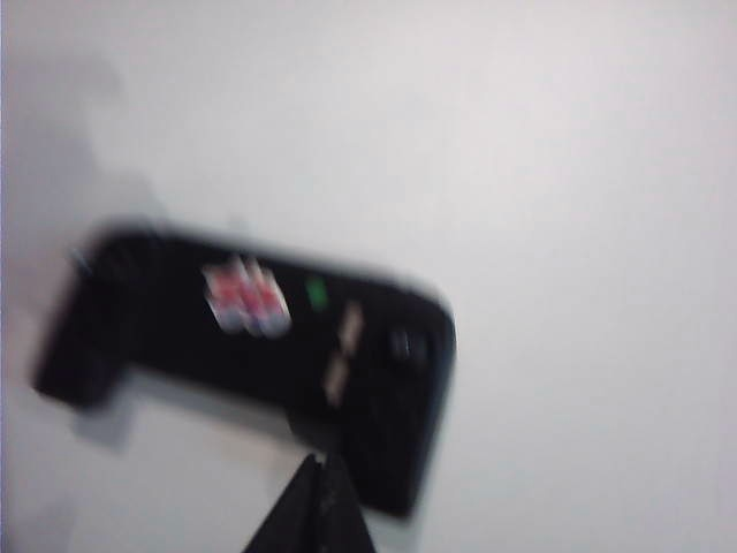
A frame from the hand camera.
In camera coordinates, point <635, 181> has a depth of 257 millimeters.
The range from the camera to point <546, 240> is 263 millimeters.
Measured point to point, point <144, 416> and point <227, 62> are 220 millimeters apart.
From the lens, point <676, 275> is about 245 millimeters away.
The range from the camera to point <144, 416> is 305 millimeters.
The distance of point <546, 240> from point <182, 270> is about 189 millimeters.
The camera depth at point <579, 478> is 243 millimeters.
